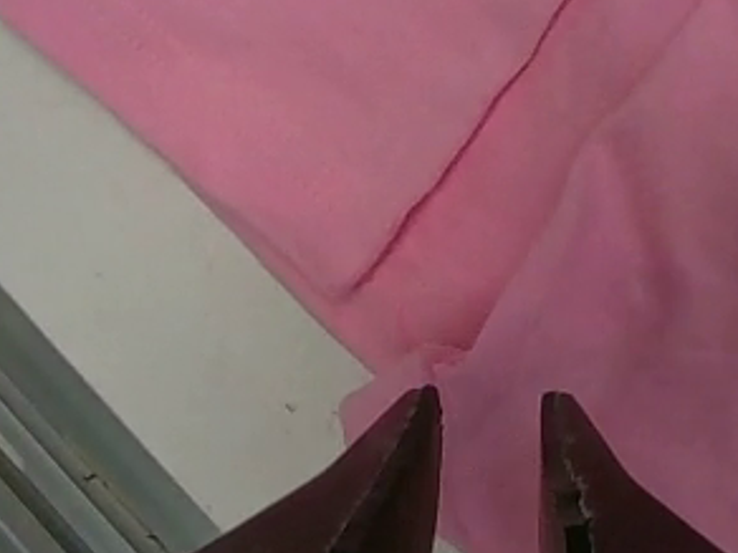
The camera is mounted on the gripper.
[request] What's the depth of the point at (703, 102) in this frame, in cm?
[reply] 17.4 cm.
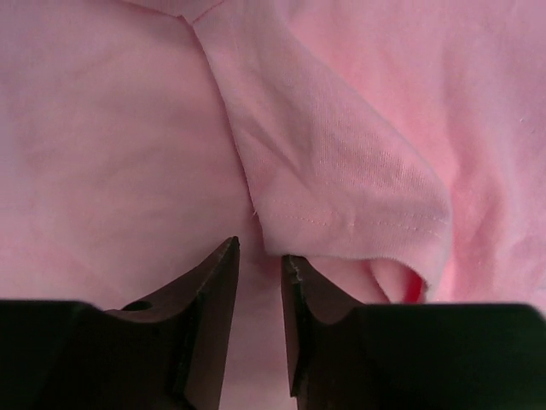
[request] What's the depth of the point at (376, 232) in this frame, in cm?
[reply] 12.4 cm.
